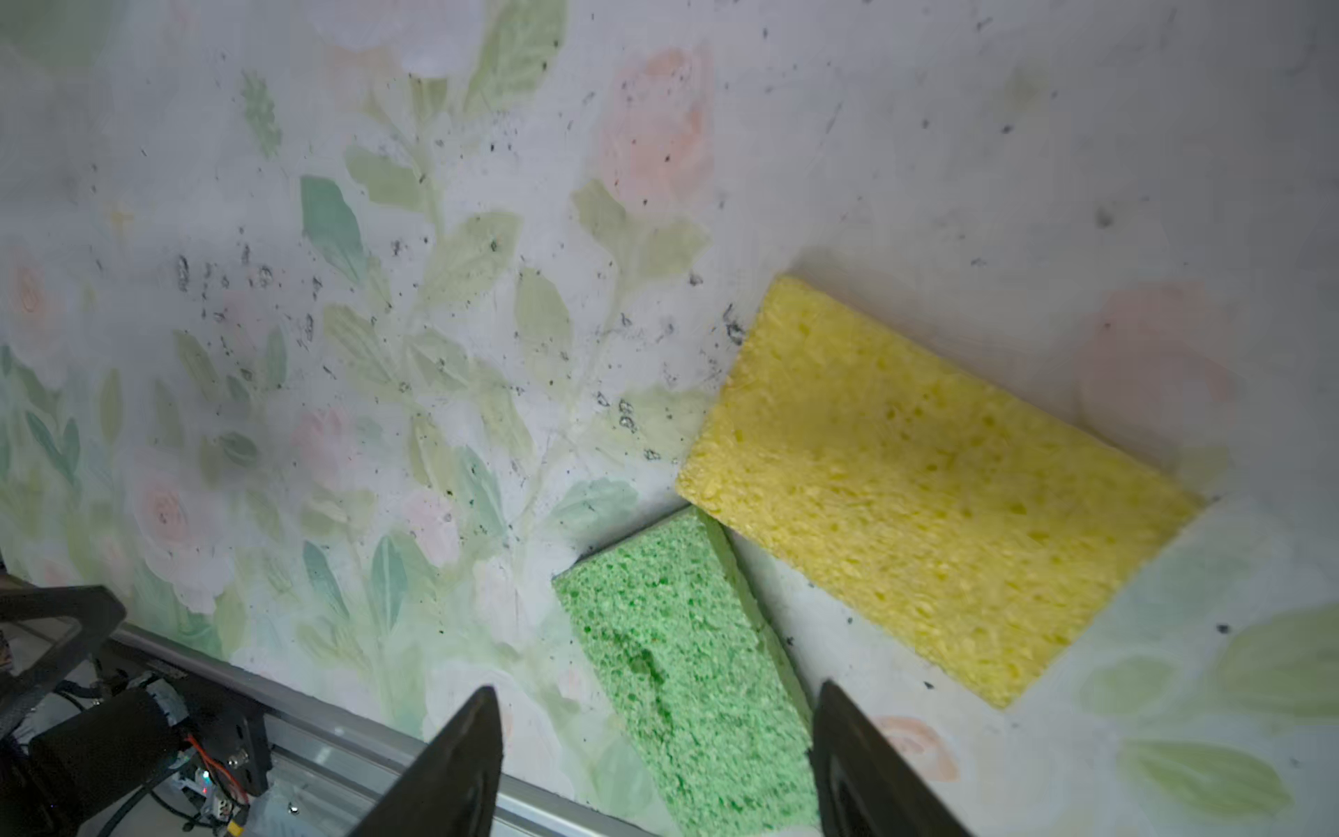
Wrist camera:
If someone behind the camera can't find the yellow sponge seen at (921, 478), should I say check to the right or left of the green sponge seen at (689, 667)?
right
To nest the green sponge seen at (689, 667) onto the yellow sponge seen at (921, 478), which horizontal direction must the green sponge seen at (689, 667) move as the camera sees it: right or left?
right
If y increases upward from the bottom of the image, is the y of the yellow sponge seen at (921, 478) minus the y of the green sponge seen at (689, 667) negative or positive?
positive
